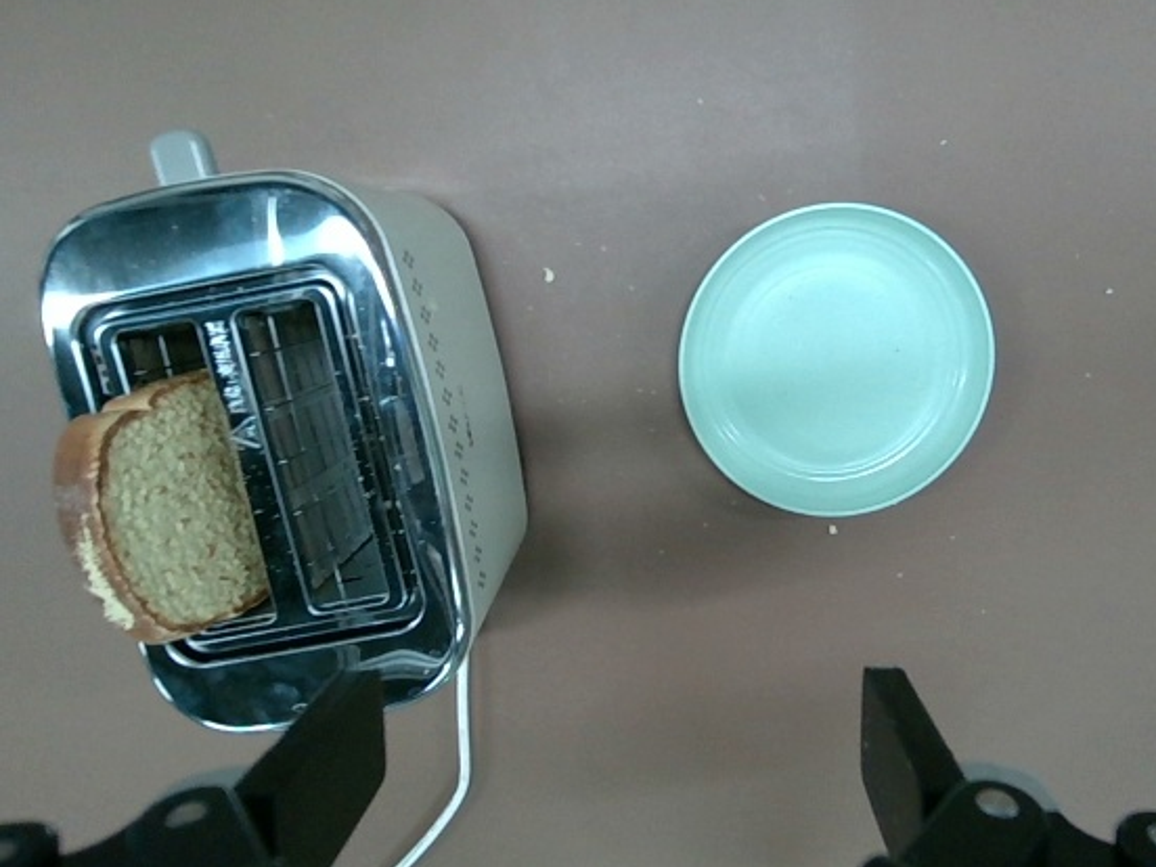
**Question:** How much jaw opening does the slice at [151, 493] require?
A) 7.6cm
B) 16.2cm
**Answer:** A) 7.6cm

**Question:** nearer the camera? the mint-green plate at [834, 346] or the toaster at [327, 304]
A) the mint-green plate
B) the toaster
**Answer:** B) the toaster

**Question:** Across, is the mint-green plate at [834, 346] bigger than 36cm?
A) Yes
B) No
**Answer:** B) No

